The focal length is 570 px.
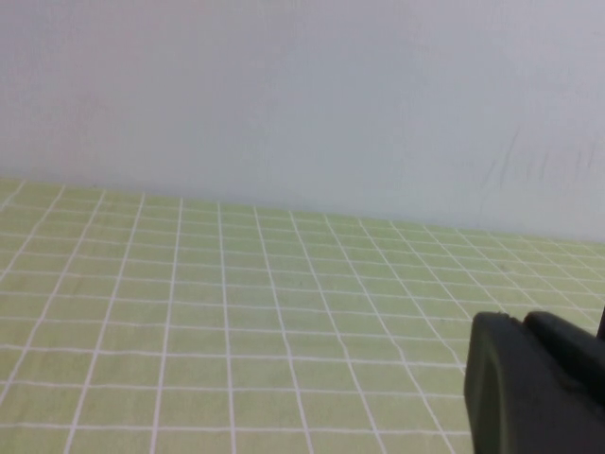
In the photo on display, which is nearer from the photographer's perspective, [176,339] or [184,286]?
[176,339]

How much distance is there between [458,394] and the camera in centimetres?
41.9

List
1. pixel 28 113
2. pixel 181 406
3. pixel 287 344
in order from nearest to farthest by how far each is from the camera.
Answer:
1. pixel 181 406
2. pixel 287 344
3. pixel 28 113

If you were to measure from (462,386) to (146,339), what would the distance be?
23.5 centimetres

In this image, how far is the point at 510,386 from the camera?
8.3 cm

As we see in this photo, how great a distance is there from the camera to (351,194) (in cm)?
71.5

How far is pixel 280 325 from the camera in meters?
0.463

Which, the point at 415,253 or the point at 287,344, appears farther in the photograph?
the point at 415,253

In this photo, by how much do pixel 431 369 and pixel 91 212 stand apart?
1.255 ft

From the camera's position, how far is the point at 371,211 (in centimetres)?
72.8

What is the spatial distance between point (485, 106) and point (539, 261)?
19.7cm

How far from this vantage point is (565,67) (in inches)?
26.80

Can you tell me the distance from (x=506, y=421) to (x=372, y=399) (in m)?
0.338

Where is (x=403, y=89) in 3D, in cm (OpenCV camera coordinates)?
(12.1, -16.9, 66.6)

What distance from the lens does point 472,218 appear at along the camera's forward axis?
0.751 meters

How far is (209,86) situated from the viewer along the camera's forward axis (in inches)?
24.98

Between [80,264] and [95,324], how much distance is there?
98 mm

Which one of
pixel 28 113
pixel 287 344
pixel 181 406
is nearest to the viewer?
pixel 181 406

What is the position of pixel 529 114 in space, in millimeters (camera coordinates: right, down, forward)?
(281, -146, 700)

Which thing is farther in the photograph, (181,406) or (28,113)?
(28,113)

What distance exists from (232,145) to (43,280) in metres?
0.280

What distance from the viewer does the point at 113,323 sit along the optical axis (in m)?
0.424

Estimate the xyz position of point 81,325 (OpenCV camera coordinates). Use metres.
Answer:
(-0.157, 0.066, 0.415)
